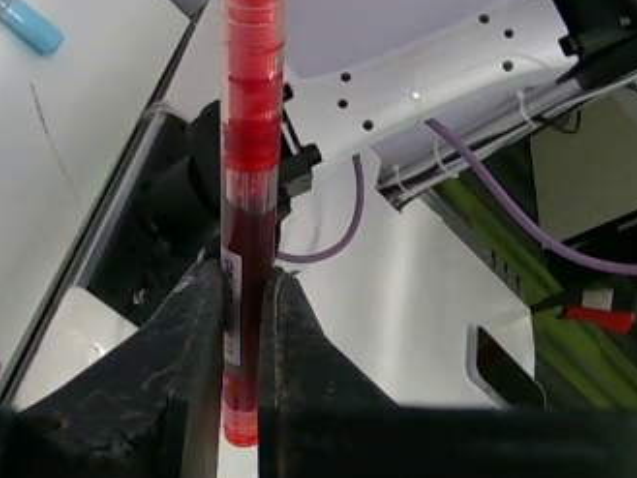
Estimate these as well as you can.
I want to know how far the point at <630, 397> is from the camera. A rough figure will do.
144 inches
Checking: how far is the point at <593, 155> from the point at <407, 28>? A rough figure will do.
126 inches
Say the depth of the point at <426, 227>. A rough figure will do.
37 inches
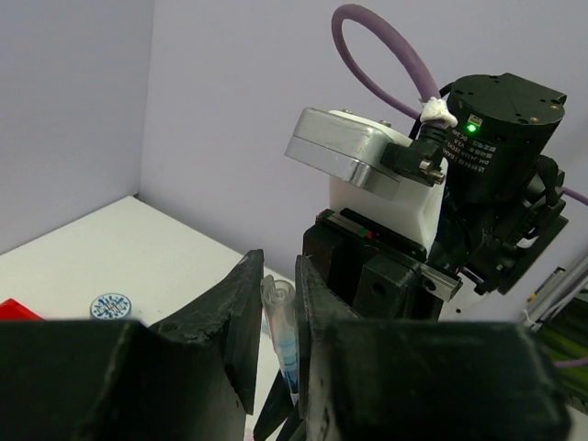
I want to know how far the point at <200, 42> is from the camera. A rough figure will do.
30 inches
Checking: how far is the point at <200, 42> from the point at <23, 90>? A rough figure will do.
14 inches
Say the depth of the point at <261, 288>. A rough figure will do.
5 inches
